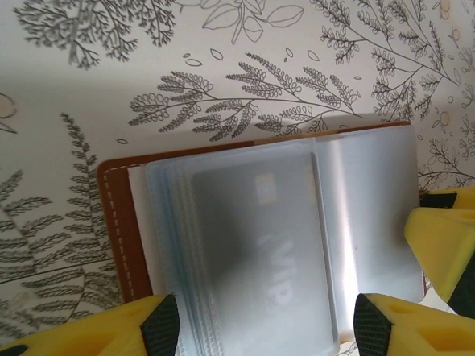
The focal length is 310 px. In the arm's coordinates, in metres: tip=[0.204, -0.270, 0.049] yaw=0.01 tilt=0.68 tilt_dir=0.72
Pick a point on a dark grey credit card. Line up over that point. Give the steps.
Dark grey credit card: pixel (258, 250)
Spot straight below the gripper: (234, 288)
Offset right in the picture ≈ 0.009 m
Offset up in the picture ≈ 0.012 m
Picture right, in the arm's axes = (cos(yaw), sin(yaw)) = (cos(0.01), sin(0.01)) = (1.000, 0.010)
Picture up, in the arm's axes = (-sin(yaw), cos(yaw)) = (-0.010, 1.000)
Move = offset right × picture right + offset up × picture up = 0.009 × (1.000, 0.010) + 0.012 × (-0.010, 1.000) = (0.009, 0.012) m
New position = tip + move = (0.204, -0.270) + (0.009, 0.012) = (0.213, -0.258) m
Distance to move = √(0.009² + 0.012²) = 0.015 m
Lined up already (within 0.02 m)? 0.015 < 0.02, so yes
